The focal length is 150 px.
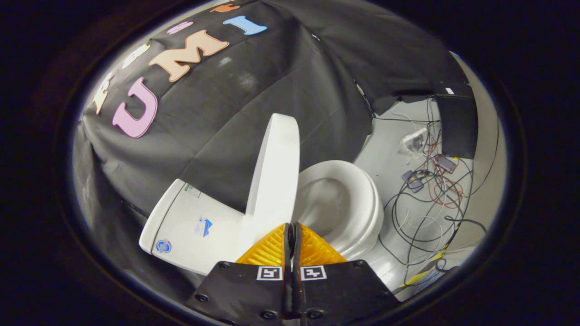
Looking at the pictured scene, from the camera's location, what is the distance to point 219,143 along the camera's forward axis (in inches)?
24.16

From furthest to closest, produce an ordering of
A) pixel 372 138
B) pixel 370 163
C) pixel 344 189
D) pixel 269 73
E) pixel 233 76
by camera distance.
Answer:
pixel 372 138
pixel 370 163
pixel 269 73
pixel 233 76
pixel 344 189

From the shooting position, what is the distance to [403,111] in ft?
2.53

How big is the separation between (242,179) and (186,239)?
456 millimetres

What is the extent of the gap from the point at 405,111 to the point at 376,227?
3.309 ft

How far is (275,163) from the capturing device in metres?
0.15

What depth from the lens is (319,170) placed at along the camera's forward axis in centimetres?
41.5

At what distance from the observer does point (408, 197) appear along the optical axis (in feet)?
1.58

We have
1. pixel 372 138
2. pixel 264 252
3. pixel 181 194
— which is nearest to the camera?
pixel 264 252

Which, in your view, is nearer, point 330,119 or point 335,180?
point 335,180

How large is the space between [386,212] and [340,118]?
2.051 feet

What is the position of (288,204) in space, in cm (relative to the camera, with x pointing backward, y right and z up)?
(-14.0, -0.5, -3.9)

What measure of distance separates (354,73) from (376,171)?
82.2 centimetres

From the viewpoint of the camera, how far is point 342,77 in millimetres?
747

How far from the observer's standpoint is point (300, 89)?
2.262 ft

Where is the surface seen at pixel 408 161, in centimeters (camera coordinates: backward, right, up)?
(-57.9, 56.9, 4.1)

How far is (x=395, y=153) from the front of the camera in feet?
2.19

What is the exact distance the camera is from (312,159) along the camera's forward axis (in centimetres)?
80.7

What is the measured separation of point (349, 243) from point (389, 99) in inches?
46.87

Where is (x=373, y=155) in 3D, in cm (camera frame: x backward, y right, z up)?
(-78.2, 46.7, 8.8)

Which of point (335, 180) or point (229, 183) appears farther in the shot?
point (229, 183)

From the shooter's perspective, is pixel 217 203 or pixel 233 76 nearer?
pixel 217 203

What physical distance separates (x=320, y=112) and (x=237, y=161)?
52.6cm
